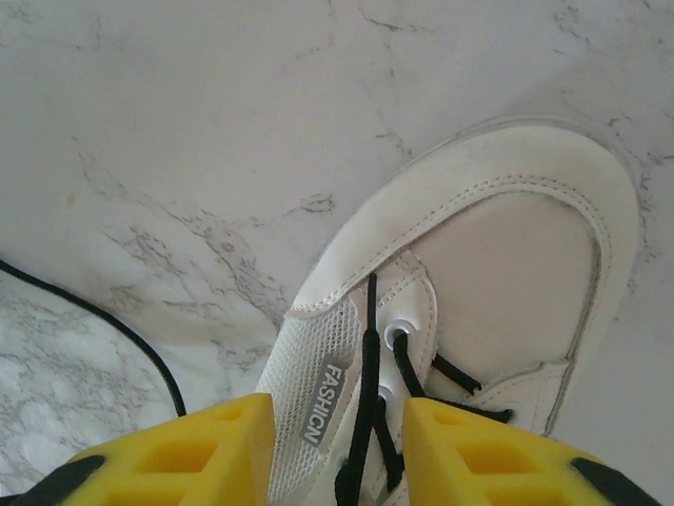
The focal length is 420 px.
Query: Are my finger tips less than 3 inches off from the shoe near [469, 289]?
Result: yes
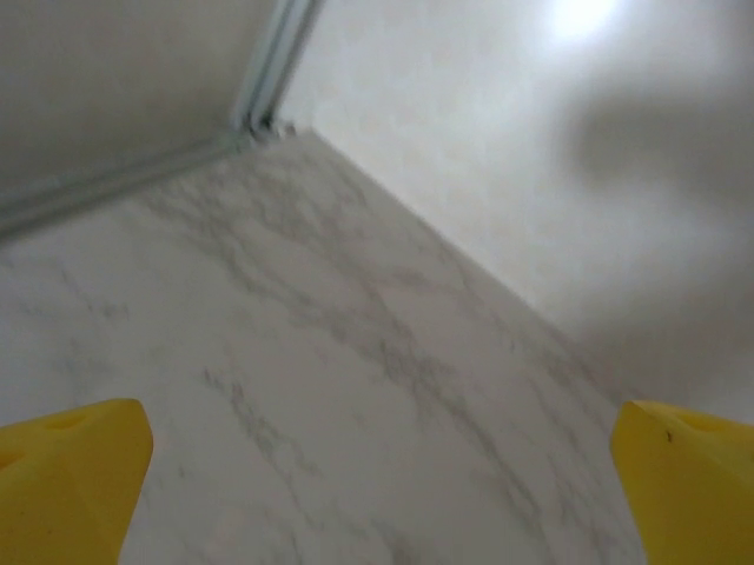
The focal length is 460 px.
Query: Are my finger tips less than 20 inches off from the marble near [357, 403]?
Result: yes
